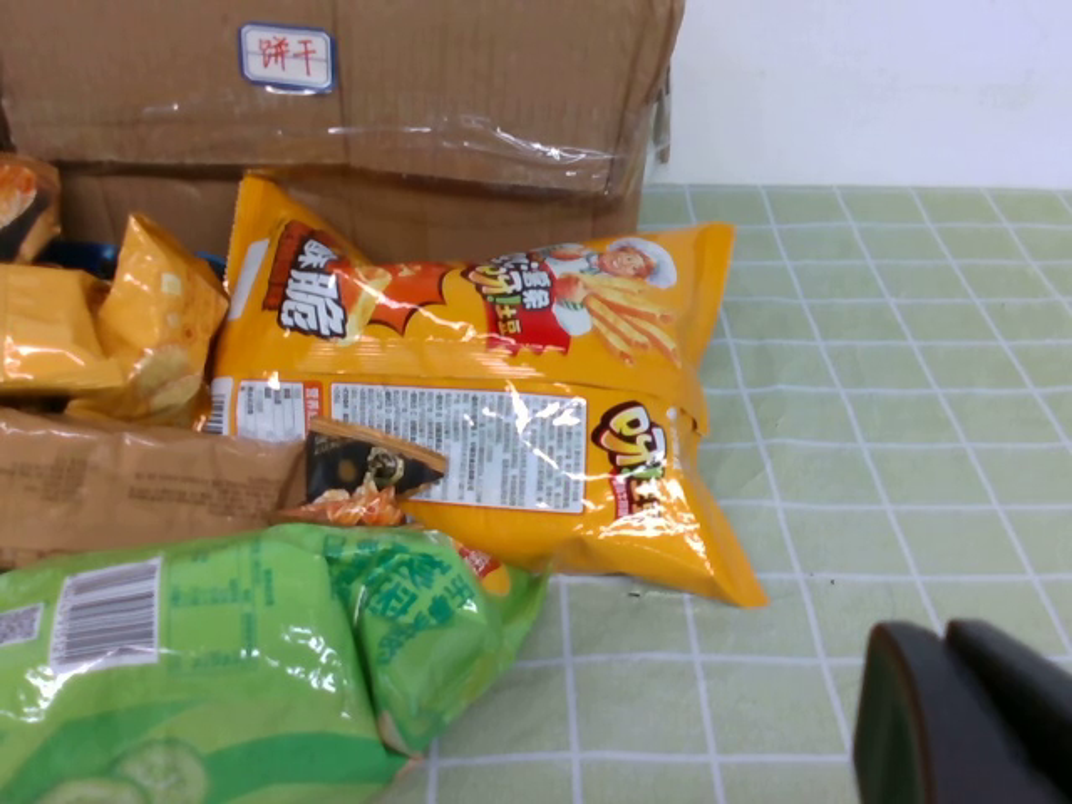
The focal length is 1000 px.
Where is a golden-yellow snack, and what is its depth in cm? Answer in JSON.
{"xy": [541, 367], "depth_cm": 39.2}
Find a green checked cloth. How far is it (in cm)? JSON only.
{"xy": [888, 459], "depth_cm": 47.5}
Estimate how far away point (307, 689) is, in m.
0.295
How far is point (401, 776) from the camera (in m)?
0.339
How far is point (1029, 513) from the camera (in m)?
0.452
